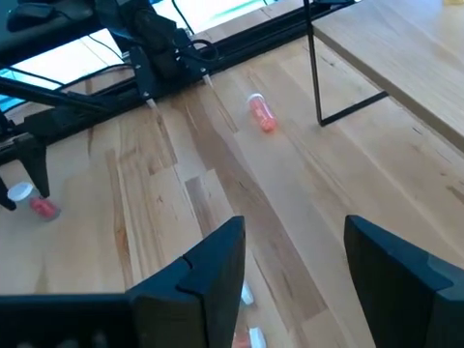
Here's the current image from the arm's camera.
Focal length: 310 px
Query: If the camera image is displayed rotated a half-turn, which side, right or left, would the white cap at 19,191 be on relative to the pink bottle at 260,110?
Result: Right.
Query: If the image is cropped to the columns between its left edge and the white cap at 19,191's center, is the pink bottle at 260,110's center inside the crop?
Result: No.
